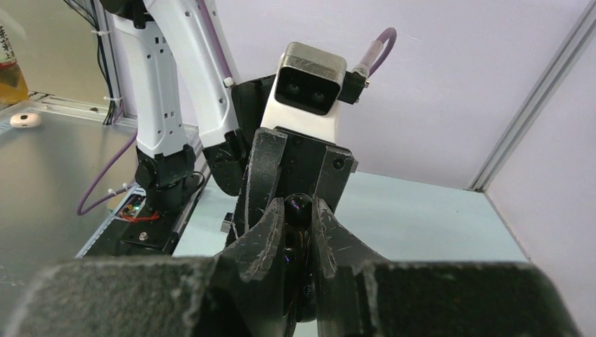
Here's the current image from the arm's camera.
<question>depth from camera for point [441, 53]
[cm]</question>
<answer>The depth is 68.1cm.</answer>
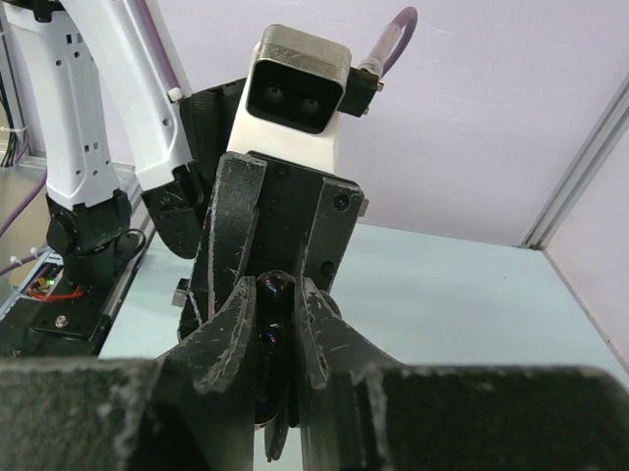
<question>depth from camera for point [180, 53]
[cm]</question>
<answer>The depth is 67.8cm.</answer>
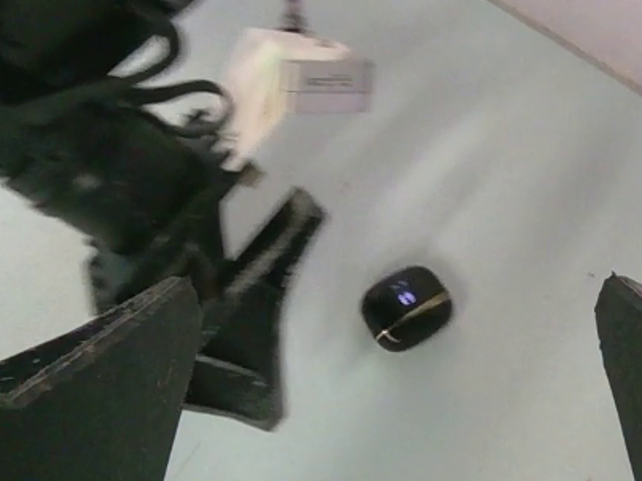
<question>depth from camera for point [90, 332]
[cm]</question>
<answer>The depth is 11.4cm.</answer>
